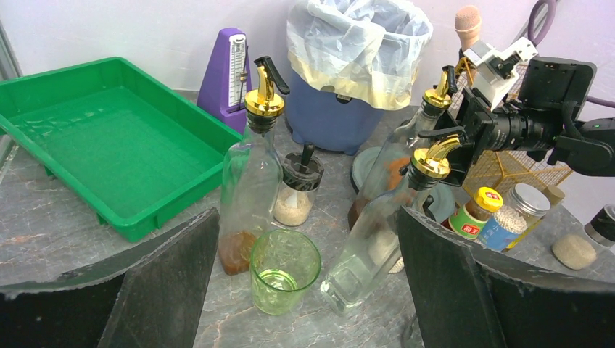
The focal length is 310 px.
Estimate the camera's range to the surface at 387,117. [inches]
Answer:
34 inches
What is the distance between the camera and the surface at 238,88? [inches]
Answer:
23 inches
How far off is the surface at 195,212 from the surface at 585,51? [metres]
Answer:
0.96 metres
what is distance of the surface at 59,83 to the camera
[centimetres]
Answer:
56 centimetres
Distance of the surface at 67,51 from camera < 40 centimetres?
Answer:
No
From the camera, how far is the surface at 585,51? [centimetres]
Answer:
76 centimetres
